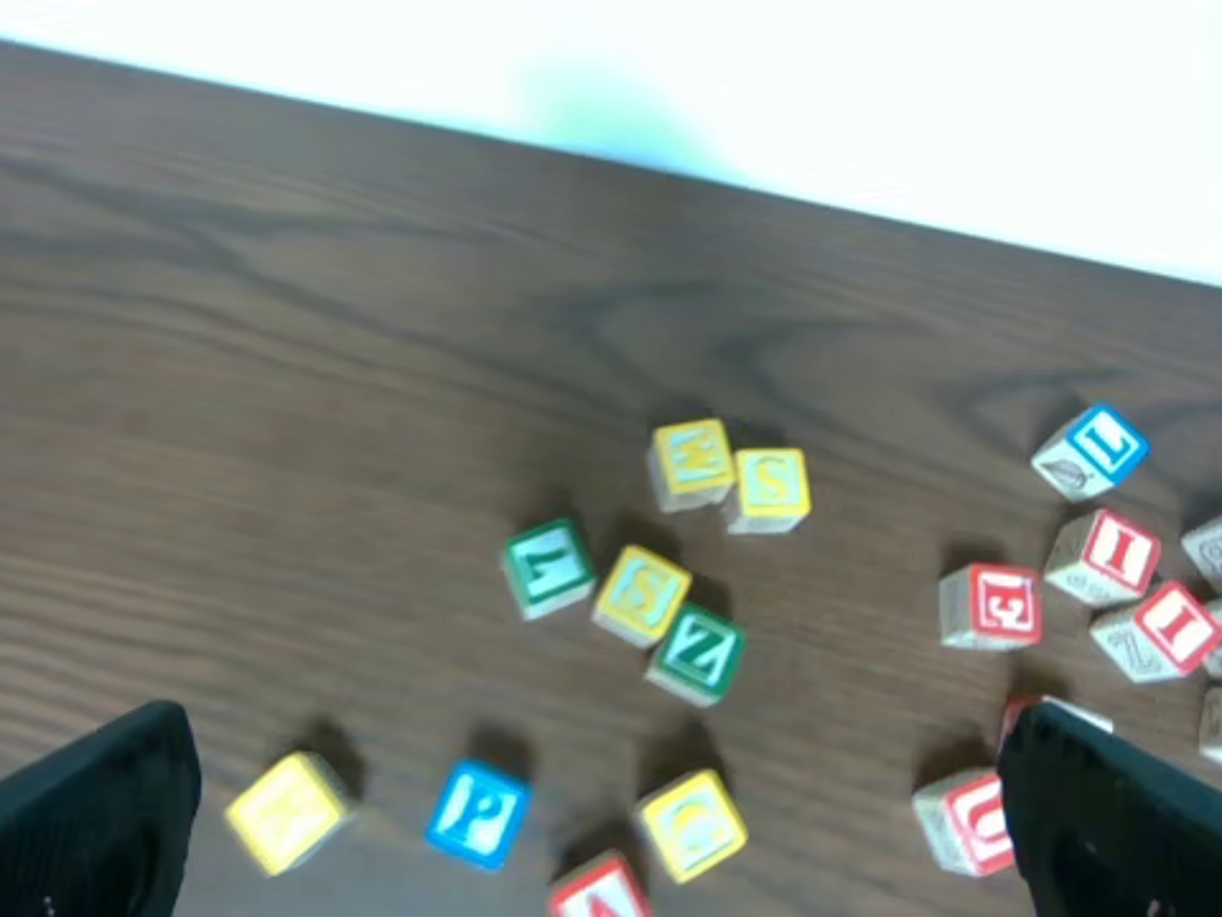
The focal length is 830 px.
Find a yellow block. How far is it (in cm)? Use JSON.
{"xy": [288, 811], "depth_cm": 30.1}
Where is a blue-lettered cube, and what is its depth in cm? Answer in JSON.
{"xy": [474, 826], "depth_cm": 30.3}
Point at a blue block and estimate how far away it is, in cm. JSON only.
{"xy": [1103, 436], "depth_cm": 37.7}
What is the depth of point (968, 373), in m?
0.42
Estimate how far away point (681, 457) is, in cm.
36.0
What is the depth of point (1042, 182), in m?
0.41
